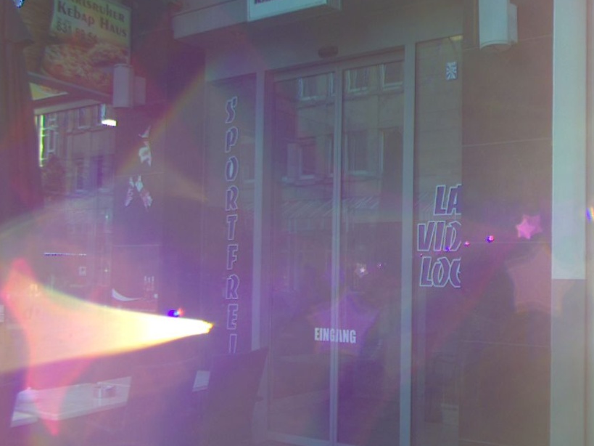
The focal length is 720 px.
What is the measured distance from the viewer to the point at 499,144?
12.1 feet

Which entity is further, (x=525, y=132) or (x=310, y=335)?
(x=310, y=335)

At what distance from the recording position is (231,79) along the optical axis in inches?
230

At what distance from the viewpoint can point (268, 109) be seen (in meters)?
5.37

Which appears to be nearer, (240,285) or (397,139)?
(240,285)

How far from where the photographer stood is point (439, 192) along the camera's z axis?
434cm

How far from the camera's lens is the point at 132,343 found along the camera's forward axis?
5.31 meters

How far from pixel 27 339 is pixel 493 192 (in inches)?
140

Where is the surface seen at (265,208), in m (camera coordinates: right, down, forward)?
(-0.25, -0.12, 6.12)

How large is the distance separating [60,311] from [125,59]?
13.6 feet

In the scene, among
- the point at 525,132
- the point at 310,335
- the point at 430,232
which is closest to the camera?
the point at 525,132

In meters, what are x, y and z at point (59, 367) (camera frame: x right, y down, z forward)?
(-1.78, 1.06, 5.77)

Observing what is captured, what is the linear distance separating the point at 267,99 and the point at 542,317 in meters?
3.52

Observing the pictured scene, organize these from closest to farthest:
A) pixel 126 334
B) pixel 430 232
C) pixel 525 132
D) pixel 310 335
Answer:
pixel 525 132 < pixel 430 232 < pixel 126 334 < pixel 310 335

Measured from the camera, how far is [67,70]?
17.3 feet

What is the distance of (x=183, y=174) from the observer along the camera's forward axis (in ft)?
18.4

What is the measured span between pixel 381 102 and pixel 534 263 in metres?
3.85

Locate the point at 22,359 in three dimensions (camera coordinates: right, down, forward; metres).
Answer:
(-1.66, 0.81, 4.67)

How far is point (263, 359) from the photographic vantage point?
6088 mm

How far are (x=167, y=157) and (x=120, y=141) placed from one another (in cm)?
53

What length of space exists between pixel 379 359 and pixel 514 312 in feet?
11.3

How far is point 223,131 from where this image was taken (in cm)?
573
